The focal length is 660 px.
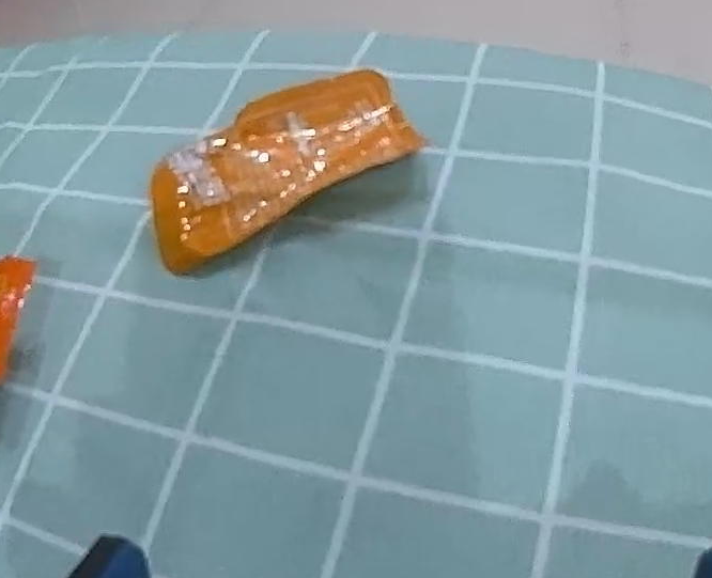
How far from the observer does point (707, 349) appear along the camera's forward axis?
17.0 centimetres

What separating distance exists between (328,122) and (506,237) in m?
0.074

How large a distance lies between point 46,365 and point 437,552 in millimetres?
134

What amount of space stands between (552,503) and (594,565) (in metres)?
0.019

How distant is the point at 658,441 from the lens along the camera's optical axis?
0.512 feet

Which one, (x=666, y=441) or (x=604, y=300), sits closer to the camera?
(x=666, y=441)

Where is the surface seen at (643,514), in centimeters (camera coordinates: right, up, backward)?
(7.1, -5.6, -14.6)

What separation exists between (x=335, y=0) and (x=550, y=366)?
1.102 metres

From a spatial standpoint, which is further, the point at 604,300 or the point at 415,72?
the point at 415,72

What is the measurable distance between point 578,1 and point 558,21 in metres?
0.089

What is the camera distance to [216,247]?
206 mm

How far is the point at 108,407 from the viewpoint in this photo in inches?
7.18

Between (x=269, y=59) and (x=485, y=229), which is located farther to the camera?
(x=269, y=59)

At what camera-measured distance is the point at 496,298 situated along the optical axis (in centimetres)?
18.8

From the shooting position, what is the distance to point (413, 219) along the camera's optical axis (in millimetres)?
209

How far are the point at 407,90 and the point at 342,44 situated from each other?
4.6 cm

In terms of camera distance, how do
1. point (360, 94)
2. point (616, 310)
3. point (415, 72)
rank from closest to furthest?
point (616, 310), point (360, 94), point (415, 72)

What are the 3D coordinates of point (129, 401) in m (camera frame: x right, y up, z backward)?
(-0.067, -0.032, -0.183)

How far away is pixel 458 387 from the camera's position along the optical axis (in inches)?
6.81

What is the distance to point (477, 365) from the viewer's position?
0.176m

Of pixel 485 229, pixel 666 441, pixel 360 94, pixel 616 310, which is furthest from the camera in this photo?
pixel 360 94

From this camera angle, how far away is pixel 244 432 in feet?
0.568

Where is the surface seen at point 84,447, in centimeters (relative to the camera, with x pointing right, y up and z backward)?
(-8.0, -4.4, -17.5)
